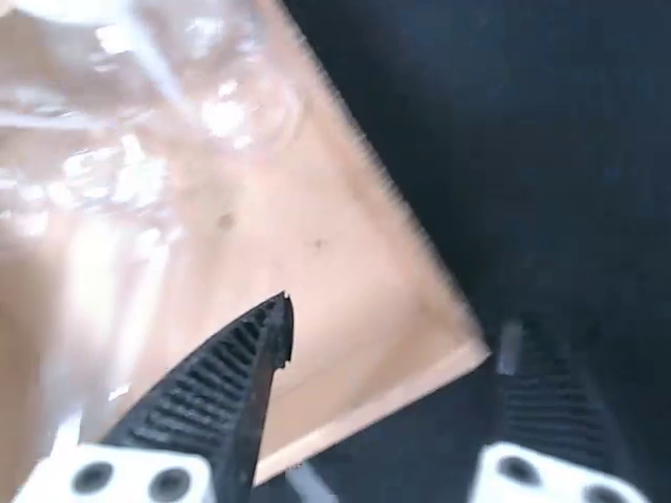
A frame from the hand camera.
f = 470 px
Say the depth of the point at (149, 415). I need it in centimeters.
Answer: About 8.8cm from the camera.
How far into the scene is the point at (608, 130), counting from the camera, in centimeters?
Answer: 16.8cm or so.
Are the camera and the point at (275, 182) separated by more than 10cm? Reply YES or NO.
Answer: YES
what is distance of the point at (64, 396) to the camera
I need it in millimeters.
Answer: The point at (64, 396) sits about 194mm away.
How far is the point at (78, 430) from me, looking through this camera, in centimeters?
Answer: Roughly 19.4cm from the viewpoint.
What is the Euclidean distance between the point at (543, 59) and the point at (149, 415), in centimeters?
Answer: 16.7cm or so.
